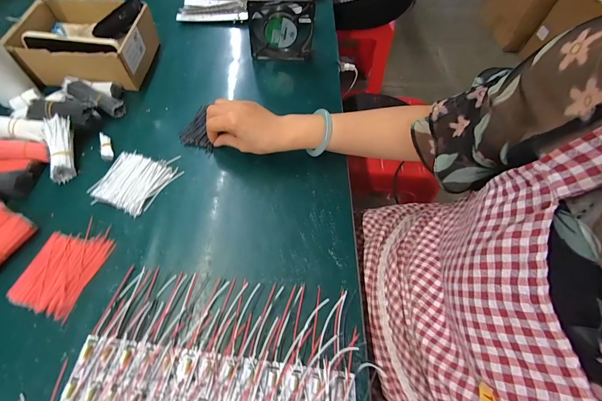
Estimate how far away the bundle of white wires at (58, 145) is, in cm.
45.0
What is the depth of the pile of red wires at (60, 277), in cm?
37.3
